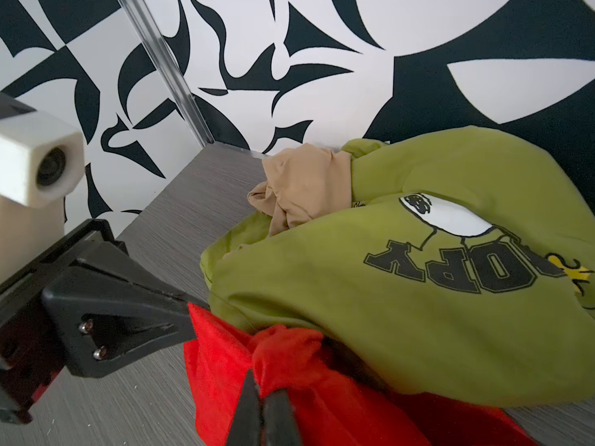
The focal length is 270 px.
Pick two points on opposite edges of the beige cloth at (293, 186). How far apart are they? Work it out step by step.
True size ≈ 16.5 cm
Edges: (250, 203), (350, 166)
Size in pixels = sqrt((350 - 250)^2 + (203 - 166)^2) = 107 px
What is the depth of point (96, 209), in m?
0.616
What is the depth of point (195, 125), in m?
0.706
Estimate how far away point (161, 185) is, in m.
0.709
